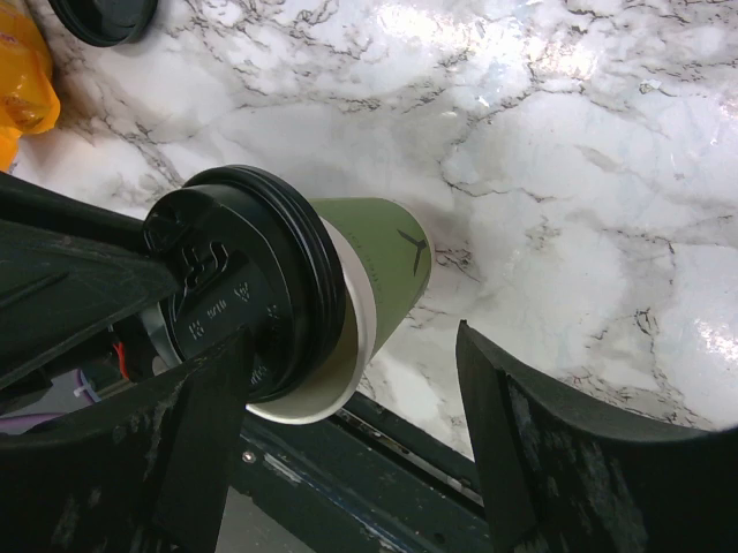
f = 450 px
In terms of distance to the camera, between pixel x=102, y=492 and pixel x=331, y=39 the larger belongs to pixel x=331, y=39.
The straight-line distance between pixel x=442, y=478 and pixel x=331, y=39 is 11 in.
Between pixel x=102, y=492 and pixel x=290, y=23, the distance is 10 in.
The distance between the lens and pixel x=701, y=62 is 7 in.
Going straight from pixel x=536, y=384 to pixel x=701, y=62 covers 6 in.
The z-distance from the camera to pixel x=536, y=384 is 4 in.
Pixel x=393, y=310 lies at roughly 7 in from the camera.
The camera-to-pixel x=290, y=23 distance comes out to 10 in.
